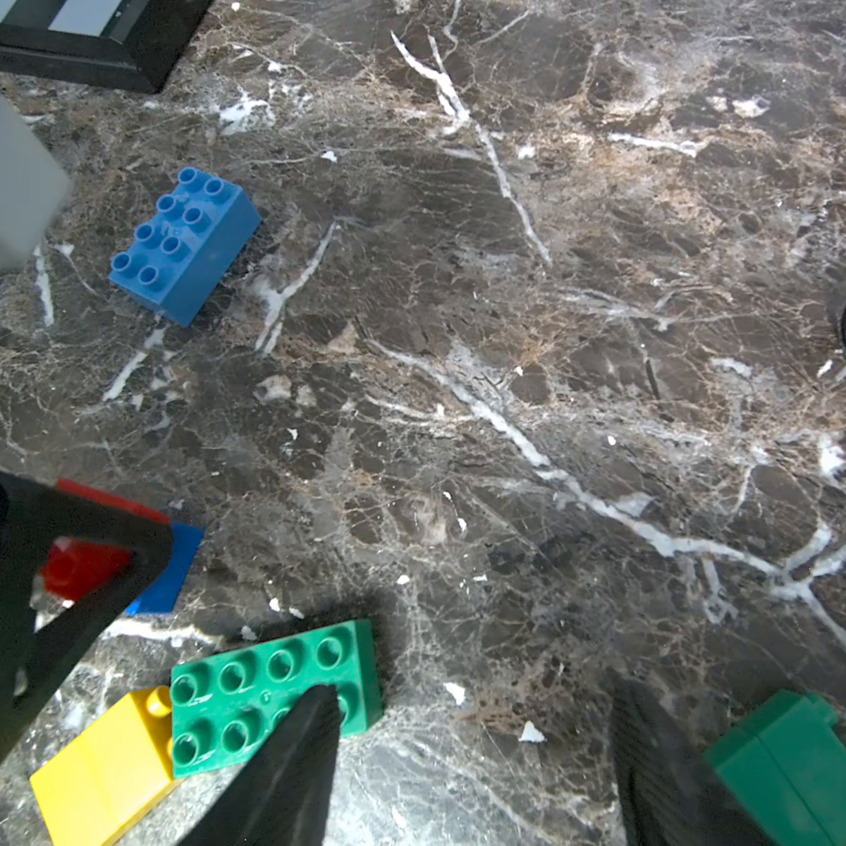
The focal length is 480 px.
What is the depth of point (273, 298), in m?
0.224
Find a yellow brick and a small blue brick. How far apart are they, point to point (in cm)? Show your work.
Yellow brick: pixel (105, 780), depth ≈ 15.8 cm
Small blue brick: pixel (185, 248), depth ≈ 20.9 cm
Gap in the image plane ≈ 18.4 cm
Depth gap = 20.9 - 15.8 = 5.1 cm
Distance = √(gap in the image plane² + depth gap²) = √(18.4² + 5.1²) = 19.1 cm
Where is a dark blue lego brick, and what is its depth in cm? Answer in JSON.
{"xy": [157, 601], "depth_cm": 17.6}
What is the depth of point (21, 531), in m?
0.101
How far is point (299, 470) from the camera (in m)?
0.198
